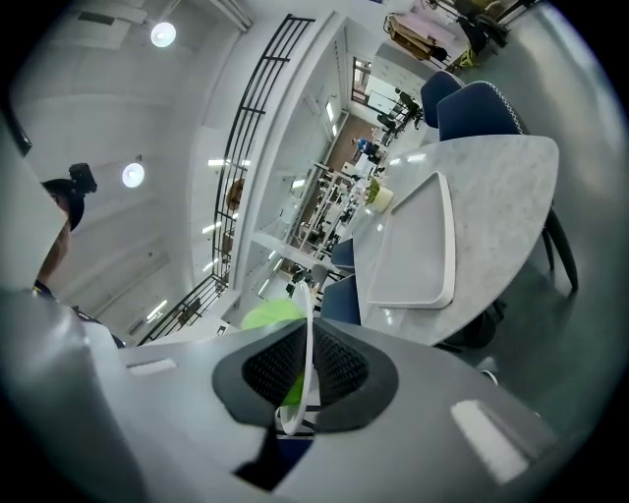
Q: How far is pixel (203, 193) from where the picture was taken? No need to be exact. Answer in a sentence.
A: Along the camera's viewing axis, pixel (203, 193) is 3.8 m out.
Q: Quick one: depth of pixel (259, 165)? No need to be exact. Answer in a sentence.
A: The distance between the lens and pixel (259, 165) is 2.8 m.
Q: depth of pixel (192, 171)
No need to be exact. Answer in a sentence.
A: In camera coordinates, pixel (192, 171) has a depth of 3.2 m.
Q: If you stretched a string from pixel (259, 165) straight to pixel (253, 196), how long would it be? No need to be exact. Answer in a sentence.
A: The vector from pixel (259, 165) to pixel (253, 196) has a length of 0.7 m.
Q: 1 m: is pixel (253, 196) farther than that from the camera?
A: Yes
